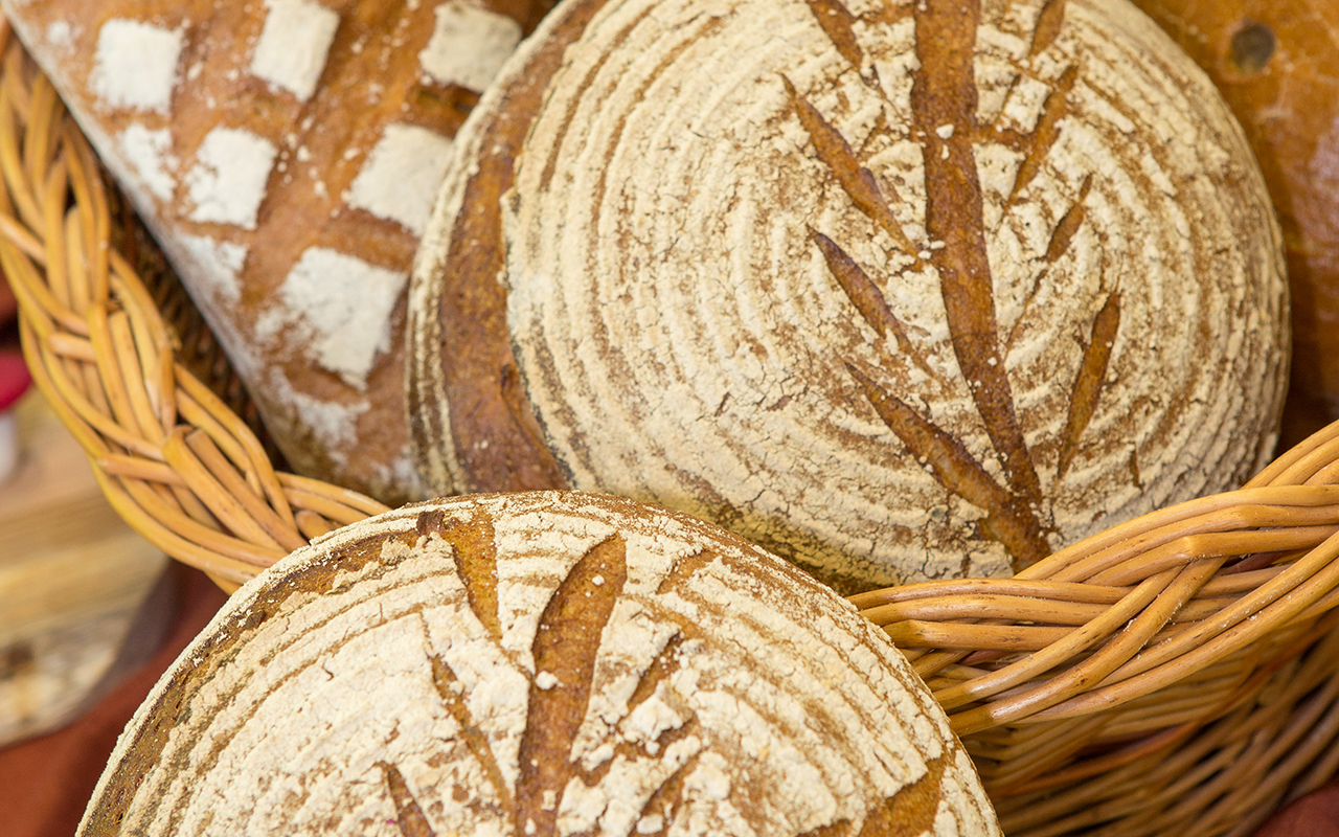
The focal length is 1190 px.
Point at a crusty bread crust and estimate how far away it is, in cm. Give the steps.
Pixel: (536, 687)
Edge pixels: (154, 694), (937, 707)
Size in the image = √((937 − 154)² + (707 − 694)²) = 783 px
Real size ≈ 19.5 cm
Depth = focal length × real size ÷ size in the image = 1190 × 19.5 ÷ 783 = 29.6 cm
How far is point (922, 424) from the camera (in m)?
0.374
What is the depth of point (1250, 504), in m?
0.329
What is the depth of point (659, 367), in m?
0.372
